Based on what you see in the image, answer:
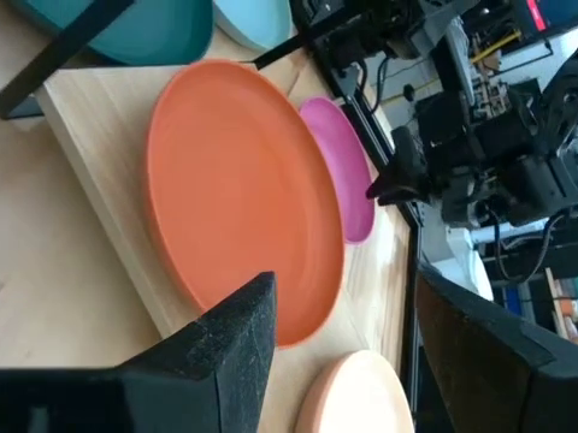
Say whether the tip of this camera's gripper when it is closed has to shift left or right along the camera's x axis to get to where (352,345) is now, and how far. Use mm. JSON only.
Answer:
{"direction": "right", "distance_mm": 44}

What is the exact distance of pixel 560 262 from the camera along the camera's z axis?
12.719ft

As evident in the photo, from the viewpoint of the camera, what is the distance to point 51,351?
207 millimetres

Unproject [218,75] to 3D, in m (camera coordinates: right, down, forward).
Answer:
(-0.048, -0.099, 0.276)

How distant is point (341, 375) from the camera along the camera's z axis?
0.299 metres

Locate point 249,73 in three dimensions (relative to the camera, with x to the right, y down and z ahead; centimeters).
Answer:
(-2.8, -10.6, 29.2)

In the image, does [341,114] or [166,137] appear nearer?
[166,137]

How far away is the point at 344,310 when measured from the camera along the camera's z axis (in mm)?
381

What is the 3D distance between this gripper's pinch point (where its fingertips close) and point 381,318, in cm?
46.6

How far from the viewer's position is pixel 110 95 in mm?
223

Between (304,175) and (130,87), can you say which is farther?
(304,175)

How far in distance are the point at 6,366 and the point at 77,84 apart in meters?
0.142

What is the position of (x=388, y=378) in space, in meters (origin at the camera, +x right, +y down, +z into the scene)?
(0.095, 0.154, 0.364)

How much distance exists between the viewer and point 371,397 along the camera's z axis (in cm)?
35.5

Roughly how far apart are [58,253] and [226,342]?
19.3cm

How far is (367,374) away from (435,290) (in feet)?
0.952

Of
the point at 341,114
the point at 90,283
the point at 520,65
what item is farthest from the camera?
the point at 520,65

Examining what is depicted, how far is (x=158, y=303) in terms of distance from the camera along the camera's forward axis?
8.50 inches

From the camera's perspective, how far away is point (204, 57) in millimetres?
360

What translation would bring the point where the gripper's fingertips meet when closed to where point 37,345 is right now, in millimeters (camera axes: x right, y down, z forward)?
(-143, 46, 94)

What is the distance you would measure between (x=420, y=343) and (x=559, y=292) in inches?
156.91

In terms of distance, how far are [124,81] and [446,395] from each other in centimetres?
23.0

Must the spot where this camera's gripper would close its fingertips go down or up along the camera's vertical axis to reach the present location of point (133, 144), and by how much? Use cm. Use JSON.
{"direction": "up", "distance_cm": 6.0}

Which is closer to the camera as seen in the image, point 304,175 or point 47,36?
point 47,36

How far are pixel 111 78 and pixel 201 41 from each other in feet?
0.458

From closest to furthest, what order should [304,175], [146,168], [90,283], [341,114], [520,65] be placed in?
[146,168], [90,283], [304,175], [341,114], [520,65]

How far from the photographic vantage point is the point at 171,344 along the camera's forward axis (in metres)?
0.065
